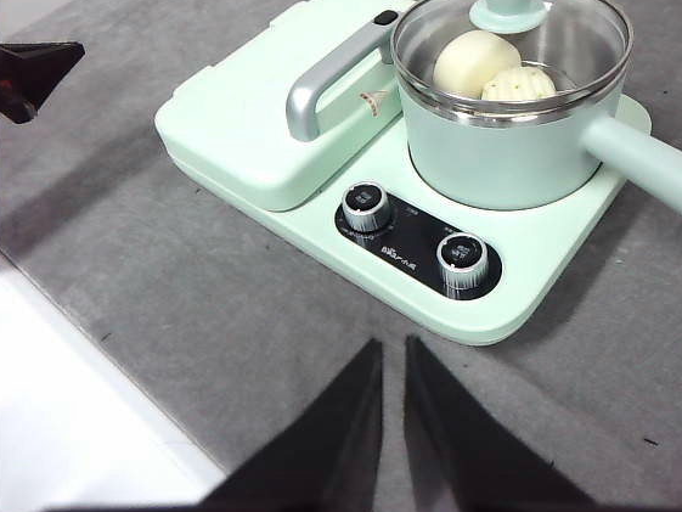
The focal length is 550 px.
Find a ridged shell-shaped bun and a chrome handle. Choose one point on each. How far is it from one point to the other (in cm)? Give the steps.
Ridged shell-shaped bun: at (518, 85), depth ≈ 37.0 cm
Chrome handle: at (325, 82), depth ≈ 40.6 cm
Offset across the image ≈ 13.5 cm
Depth offset = 40.6 - 37.0 = 3.6 cm
Total distance = √(offset across the image² + depth offset²) = √(13.5² + 3.6²) = 14.0 cm
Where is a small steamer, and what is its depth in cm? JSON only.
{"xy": [516, 147], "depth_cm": 34.2}
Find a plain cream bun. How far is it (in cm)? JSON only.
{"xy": [475, 62], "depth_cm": 38.9}
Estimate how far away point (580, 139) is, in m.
0.35
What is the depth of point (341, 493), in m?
0.07
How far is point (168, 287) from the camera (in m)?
0.46
